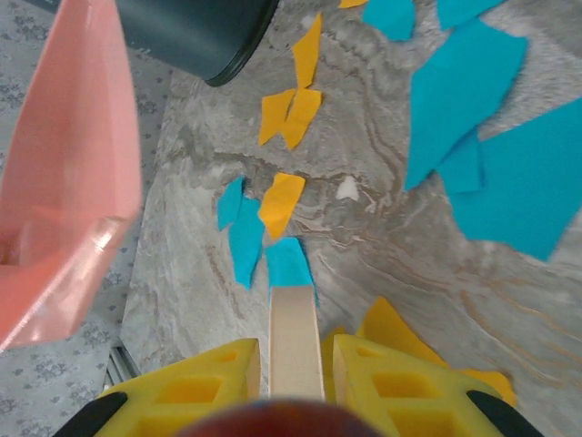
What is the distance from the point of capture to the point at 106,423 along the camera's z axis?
0.177 feet

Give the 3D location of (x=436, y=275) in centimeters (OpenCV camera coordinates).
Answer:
(7.7, 3.0, 18.9)

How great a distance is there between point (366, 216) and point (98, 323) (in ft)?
2.106

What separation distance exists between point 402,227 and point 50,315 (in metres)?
0.176

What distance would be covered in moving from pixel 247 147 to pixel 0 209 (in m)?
0.235

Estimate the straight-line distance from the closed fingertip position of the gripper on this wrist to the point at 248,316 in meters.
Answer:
0.243

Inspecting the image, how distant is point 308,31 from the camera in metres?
0.326

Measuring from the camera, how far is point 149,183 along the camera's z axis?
0.676 metres

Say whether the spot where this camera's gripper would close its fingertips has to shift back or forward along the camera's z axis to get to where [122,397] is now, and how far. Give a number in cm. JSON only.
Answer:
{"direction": "back", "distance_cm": 3.3}

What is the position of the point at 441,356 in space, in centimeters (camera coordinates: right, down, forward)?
(7.6, 7.0, 17.9)

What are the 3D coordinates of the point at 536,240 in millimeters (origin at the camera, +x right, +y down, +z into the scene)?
(107, 10, 154)

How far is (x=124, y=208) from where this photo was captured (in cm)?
9.9

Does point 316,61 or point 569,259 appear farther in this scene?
point 316,61

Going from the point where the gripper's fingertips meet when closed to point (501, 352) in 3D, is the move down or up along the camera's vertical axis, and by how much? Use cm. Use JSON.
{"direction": "down", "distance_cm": 2.5}

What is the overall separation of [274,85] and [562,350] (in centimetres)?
31.6

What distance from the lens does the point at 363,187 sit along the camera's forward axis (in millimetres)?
241

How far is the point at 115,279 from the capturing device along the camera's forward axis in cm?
68.5

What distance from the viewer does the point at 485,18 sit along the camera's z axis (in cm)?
19.0

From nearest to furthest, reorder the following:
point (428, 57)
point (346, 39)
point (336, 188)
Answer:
point (428, 57)
point (336, 188)
point (346, 39)

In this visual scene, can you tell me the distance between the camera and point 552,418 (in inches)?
5.51

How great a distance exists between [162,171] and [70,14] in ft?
1.573

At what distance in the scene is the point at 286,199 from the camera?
309mm

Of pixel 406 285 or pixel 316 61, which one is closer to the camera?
pixel 406 285

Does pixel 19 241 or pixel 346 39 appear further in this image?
pixel 346 39

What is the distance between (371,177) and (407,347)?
0.107 meters

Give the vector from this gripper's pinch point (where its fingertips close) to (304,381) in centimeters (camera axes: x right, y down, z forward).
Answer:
(0.2, 0.0, -1.7)

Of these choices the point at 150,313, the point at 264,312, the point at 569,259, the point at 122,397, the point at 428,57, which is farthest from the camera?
the point at 150,313
